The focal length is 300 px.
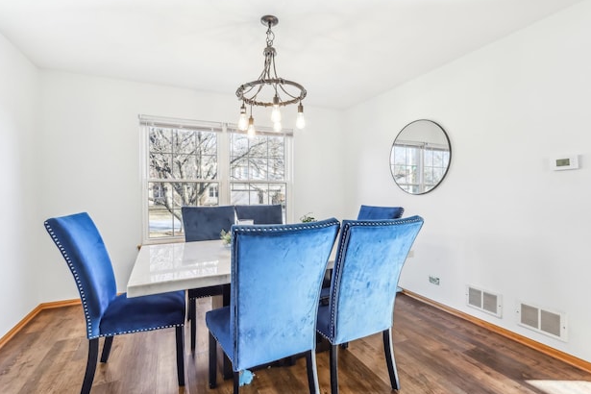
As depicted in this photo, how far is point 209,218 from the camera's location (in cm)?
282

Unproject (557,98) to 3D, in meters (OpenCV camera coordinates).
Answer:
(1.87, -0.70, 2.13)

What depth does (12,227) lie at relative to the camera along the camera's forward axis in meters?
2.51

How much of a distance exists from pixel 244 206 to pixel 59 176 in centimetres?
190

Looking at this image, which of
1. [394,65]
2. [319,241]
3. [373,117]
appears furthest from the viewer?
[373,117]

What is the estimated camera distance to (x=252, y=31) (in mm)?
2275

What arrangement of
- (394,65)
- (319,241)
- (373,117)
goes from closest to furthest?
(319,241) → (394,65) → (373,117)

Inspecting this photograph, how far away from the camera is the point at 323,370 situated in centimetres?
197

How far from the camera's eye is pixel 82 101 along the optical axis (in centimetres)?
310

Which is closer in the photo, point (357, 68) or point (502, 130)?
point (502, 130)

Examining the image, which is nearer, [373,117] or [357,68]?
[357,68]

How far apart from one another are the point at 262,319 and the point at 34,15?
2.59 meters

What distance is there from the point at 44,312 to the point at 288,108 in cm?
349

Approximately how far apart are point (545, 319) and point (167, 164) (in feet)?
12.4

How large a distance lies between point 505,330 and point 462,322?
33cm

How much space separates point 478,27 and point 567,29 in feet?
1.81

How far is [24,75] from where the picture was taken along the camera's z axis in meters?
2.68

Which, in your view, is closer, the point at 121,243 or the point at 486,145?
the point at 486,145

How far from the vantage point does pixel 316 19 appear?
2.12 meters

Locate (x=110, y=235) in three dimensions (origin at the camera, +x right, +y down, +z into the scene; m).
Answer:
(-1.98, 0.42, 3.22)

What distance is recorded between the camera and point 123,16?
6.87 ft

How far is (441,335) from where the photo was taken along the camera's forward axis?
2432 millimetres

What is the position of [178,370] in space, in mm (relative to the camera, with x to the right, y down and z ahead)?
(-695, 1027, 1785)
